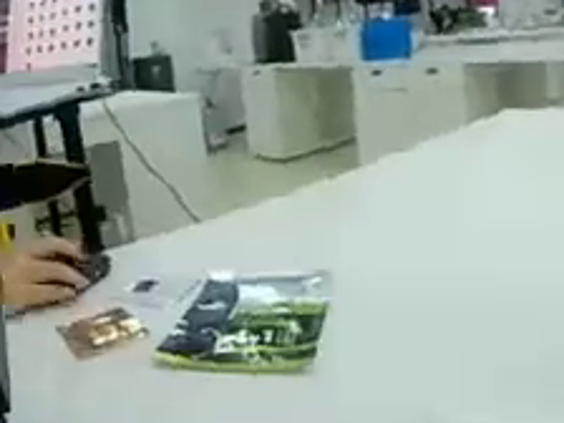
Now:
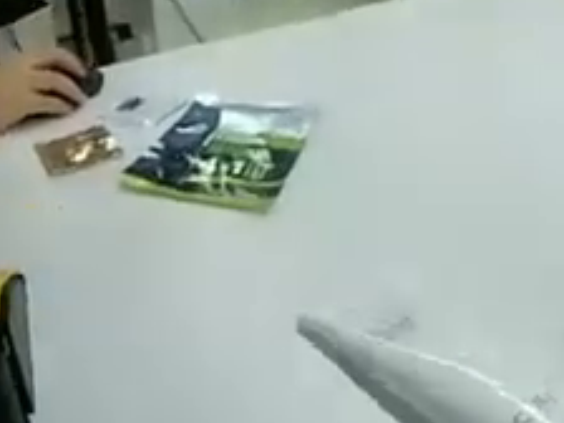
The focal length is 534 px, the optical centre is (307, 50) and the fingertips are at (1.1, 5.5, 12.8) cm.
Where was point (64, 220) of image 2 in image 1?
[102, 397]
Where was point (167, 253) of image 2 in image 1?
[215, 419]
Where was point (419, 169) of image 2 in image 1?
[441, 312]
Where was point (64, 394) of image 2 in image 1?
out of view
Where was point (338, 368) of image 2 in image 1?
out of view
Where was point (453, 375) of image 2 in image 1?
out of view
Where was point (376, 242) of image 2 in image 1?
[418, 381]
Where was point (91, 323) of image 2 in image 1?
out of view
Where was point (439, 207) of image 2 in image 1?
[468, 340]
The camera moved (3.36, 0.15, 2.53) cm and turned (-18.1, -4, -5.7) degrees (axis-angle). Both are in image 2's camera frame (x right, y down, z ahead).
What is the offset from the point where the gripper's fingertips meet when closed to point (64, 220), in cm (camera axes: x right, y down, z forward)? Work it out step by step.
Match in image 1: (102, 397)
Lens distortion: too large to triangulate
Depth by eye ≈ 31.5 cm
Right of the camera ≈ -16.1 cm
Down from the camera ≈ 11.3 cm
Offset = (right, down, depth) - fingertips = (-16.1, 11.3, 31.5) - (1.1, 5.5, 12.8) = (-17.2, 5.8, 18.7) cm
Between the fingers? no
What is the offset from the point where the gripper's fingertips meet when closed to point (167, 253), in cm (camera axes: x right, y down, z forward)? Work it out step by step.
Match in image 1: (215, 419)
Lens distortion: too large to triangulate
Depth by eye ≈ 29.3 cm
Right of the camera ≈ -8.3 cm
Down from the camera ≈ 12.0 cm
Offset = (right, down, depth) - fingertips = (-8.3, 12.0, 29.3) - (1.1, 5.5, 12.8) = (-9.4, 6.5, 16.5) cm
Between the fingers? no
